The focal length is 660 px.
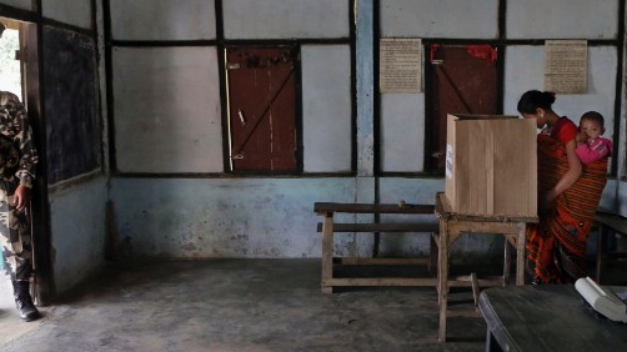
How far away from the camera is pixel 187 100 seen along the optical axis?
624 centimetres

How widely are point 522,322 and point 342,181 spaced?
13.0 feet

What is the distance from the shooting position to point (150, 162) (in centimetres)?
632

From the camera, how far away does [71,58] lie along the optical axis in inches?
217

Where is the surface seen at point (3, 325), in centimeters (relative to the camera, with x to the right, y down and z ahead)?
(-215, 103, 459)

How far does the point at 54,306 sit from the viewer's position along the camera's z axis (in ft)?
16.5

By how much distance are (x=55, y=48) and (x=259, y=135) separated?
1926 mm

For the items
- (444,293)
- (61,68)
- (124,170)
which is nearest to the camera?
(444,293)

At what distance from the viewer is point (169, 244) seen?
6.39m

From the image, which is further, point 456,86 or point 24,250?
point 456,86

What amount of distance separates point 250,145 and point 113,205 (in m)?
1.44

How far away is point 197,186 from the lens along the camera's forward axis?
630 cm

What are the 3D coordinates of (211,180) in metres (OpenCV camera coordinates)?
(-0.97, 0.04, 6.28)

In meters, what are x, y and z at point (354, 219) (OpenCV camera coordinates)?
(0.38, 0.40, 6.17)

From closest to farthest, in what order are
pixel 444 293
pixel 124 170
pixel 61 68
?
pixel 444 293 < pixel 61 68 < pixel 124 170

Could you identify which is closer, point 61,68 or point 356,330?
point 356,330

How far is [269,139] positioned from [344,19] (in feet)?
4.28

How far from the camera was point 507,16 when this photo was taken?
19.5ft

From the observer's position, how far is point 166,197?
6.33m

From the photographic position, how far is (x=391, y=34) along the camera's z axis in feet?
19.7

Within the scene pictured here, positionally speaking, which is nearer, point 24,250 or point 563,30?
point 24,250

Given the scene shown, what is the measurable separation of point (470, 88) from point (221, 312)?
3019 mm

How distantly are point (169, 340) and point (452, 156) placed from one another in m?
2.18
